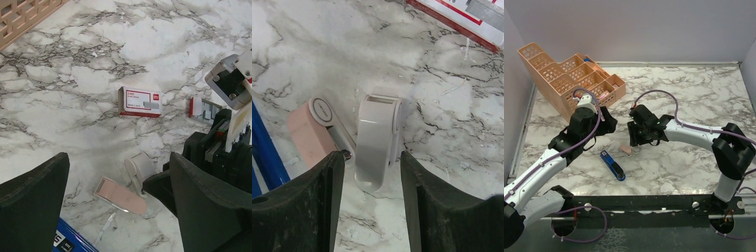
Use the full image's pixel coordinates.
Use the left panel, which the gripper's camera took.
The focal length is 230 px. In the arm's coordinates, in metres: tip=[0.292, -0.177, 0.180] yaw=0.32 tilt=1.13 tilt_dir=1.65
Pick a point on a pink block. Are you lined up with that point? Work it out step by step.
Pink block: at (120, 195)
Where the gripper would land, going straight down: (65, 167)
Gap right in the picture ≈ 0.064 m
Gap up in the picture ≈ -0.035 m
Picture right, in the arm's axes = (cos(yaw), sin(yaw)) = (cos(0.32), sin(0.32)) = (0.949, 0.315)
Picture up, in the arm's axes = (-sin(yaw), cos(yaw)) = (-0.315, 0.949)
Move = gap right × picture right + gap up × picture up = 0.064 × (0.949, 0.315) + (-0.035) × (-0.315, 0.949) = (0.072, -0.013) m
Goal = tip + move = (0.292, -0.177) + (0.072, -0.013) = (0.364, -0.190) m
Length of the move = √(0.072² + (-0.013)²) = 0.073 m
Lined up (within 0.02 m)? 0.073 ≥ 0.02, so no
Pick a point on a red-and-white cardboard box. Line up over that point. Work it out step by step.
Red-and-white cardboard box: at (139, 101)
Where the gripper would land, going straight down: (65, 167)
Gap right in the picture ≈ 0.101 m
Gap up in the picture ≈ 0.097 m
Picture right, in the arm's axes = (cos(yaw), sin(yaw)) = (cos(0.32), sin(0.32)) = (0.949, 0.315)
Picture up, in the arm's axes = (-sin(yaw), cos(yaw)) = (-0.315, 0.949)
Move = gap right × picture right + gap up × picture up = 0.101 × (0.949, 0.315) + 0.097 × (-0.315, 0.949) = (0.065, 0.124) m
Goal = tip + move = (0.292, -0.177) + (0.065, 0.124) = (0.357, -0.053) m
Length of the move = √(0.065² + 0.124²) = 0.140 m
Lined up to begin with (within 0.02 m)? 0.140 ≥ 0.02, so no
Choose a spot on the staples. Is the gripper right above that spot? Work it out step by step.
Staples: at (205, 110)
Where the gripper would land, going straight down: (65, 167)
Gap right in the picture ≈ 0.238 m
Gap up in the picture ≈ 0.102 m
Picture right, in the arm's axes = (cos(yaw), sin(yaw)) = (cos(0.32), sin(0.32)) = (0.949, 0.315)
Picture up, in the arm's axes = (-sin(yaw), cos(yaw)) = (-0.315, 0.949)
Move = gap right × picture right + gap up × picture up = 0.238 × (0.949, 0.315) + 0.102 × (-0.315, 0.949) = (0.194, 0.172) m
Goal = tip + move = (0.292, -0.177) + (0.194, 0.172) = (0.486, -0.005) m
Length of the move = √(0.194² + 0.172²) = 0.259 m
Lined up (within 0.02 m)? 0.259 ≥ 0.02, so no
